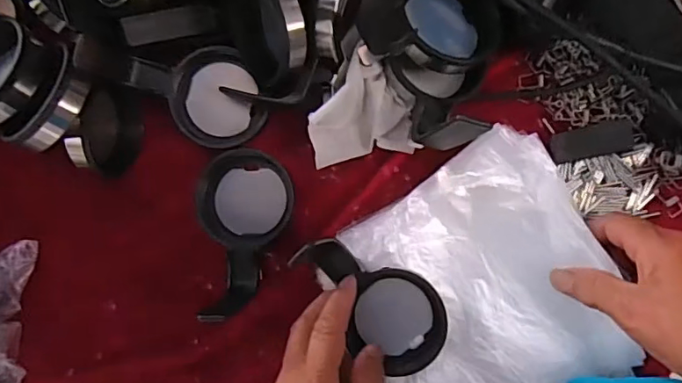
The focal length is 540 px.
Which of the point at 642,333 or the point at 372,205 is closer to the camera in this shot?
the point at 642,333

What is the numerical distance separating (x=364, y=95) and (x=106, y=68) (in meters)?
0.190

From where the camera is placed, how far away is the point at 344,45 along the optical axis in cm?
34.7

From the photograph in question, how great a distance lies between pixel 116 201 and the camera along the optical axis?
41.8cm

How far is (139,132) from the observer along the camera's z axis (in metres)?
0.419

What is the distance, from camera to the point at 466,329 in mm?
378

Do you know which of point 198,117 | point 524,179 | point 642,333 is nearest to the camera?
point 642,333

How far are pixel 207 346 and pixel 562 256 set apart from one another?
263 millimetres

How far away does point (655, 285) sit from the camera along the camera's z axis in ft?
0.956

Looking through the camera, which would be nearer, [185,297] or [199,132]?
[199,132]

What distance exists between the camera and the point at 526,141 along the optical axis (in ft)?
1.213

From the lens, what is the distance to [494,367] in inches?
14.62

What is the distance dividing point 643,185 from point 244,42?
296 millimetres

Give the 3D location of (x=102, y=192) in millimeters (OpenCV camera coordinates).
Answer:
(-183, 1, 412)

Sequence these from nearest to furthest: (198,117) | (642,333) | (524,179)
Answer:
(642,333) < (524,179) < (198,117)

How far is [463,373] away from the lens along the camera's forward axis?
14.77 inches

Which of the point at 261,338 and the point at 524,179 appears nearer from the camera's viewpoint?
the point at 524,179

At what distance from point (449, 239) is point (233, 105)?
0.623 ft

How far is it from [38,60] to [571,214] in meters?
0.361

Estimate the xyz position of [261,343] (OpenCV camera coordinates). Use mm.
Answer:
(-60, 115, 408)

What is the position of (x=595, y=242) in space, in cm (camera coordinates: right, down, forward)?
(16.4, 3.3, 34.6)

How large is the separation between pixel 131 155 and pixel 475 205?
26.4 centimetres

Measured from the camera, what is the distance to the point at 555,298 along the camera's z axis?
0.367 meters
